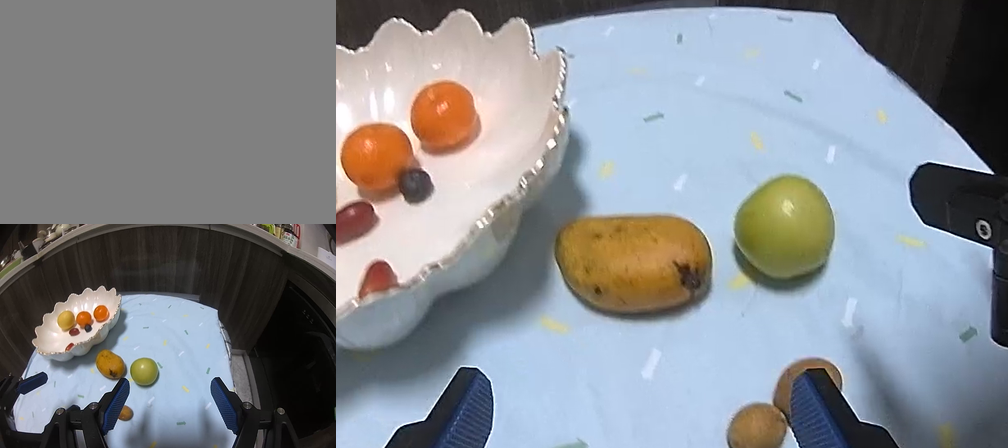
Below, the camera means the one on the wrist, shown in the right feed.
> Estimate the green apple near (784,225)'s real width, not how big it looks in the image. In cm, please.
4.7 centimeters
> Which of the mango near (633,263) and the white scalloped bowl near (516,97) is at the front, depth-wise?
The mango
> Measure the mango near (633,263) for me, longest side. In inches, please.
2.7 inches
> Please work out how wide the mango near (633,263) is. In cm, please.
4.5 centimeters
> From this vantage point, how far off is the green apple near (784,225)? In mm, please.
214 millimeters
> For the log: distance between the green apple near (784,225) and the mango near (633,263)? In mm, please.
68 millimeters
